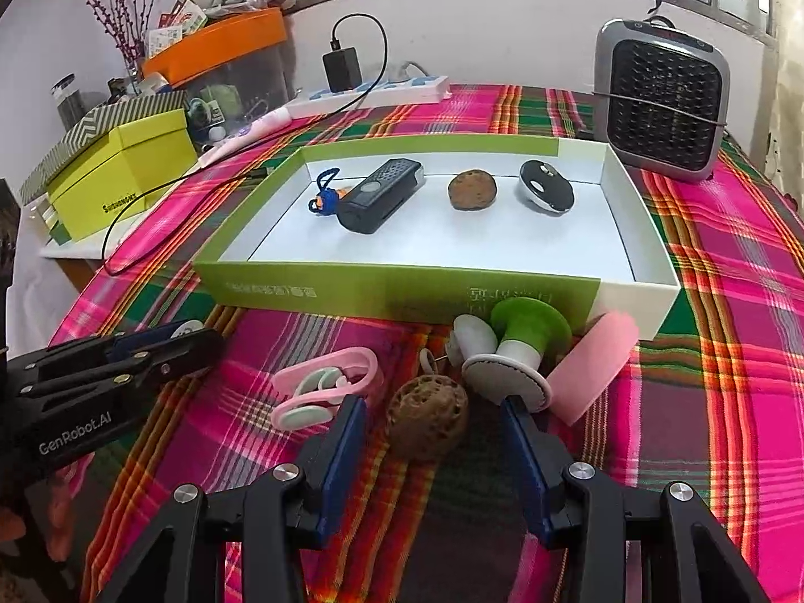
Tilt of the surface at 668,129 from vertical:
5 deg
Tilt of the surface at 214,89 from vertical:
1 deg
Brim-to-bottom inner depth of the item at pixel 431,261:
3.5 cm
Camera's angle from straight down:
44 deg
